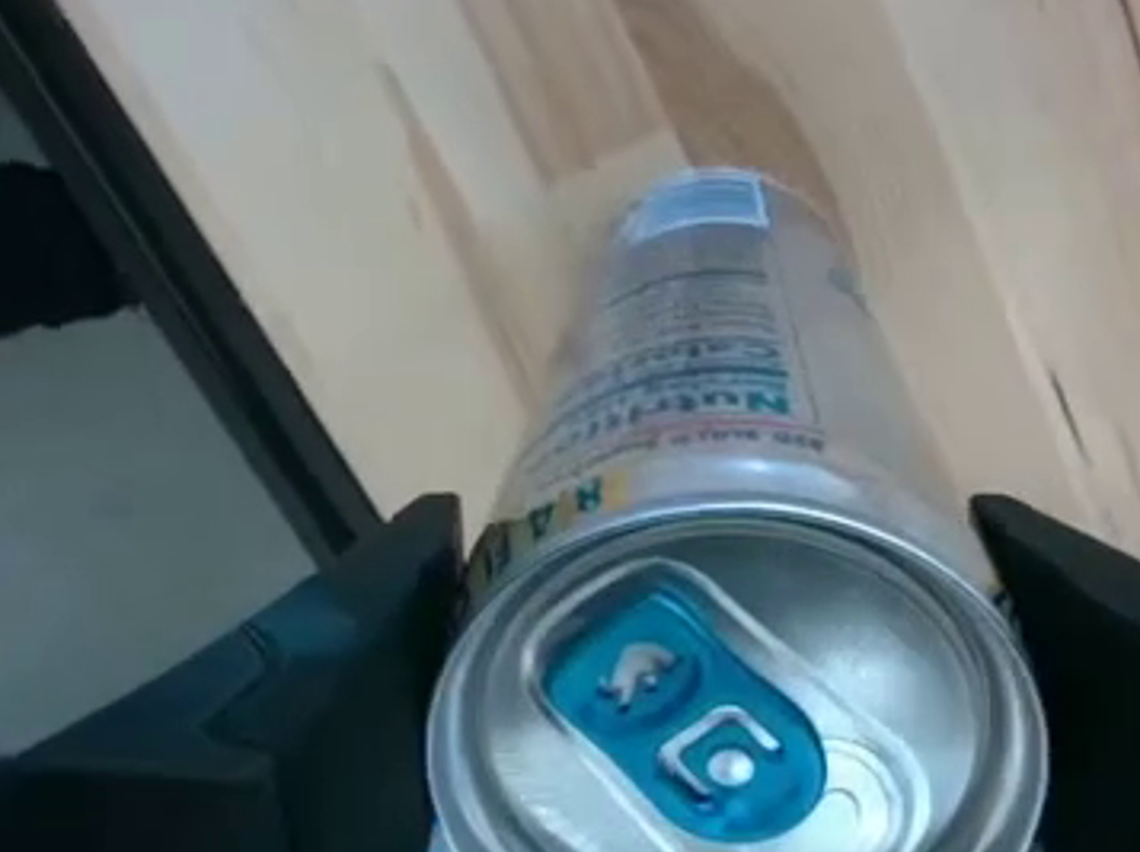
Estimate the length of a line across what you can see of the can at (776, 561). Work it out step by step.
True span ≈ 4.1 cm
Opposite edges: (475, 559), (989, 564)
Apparent span = √((989 − 475)² + (564 − 559)²) = 514 px
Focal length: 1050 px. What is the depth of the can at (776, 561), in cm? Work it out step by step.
Depth = focal length × true span / apparent span = 1050 × 4.1 / 514 = 8.4 cm
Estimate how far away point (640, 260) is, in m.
0.151
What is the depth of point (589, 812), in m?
0.088
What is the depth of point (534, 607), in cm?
8.3
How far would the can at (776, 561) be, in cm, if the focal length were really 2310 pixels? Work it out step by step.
Depth = focal length × true span / apparent span = 2310 × 4.1 / 514 = 18.4 cm
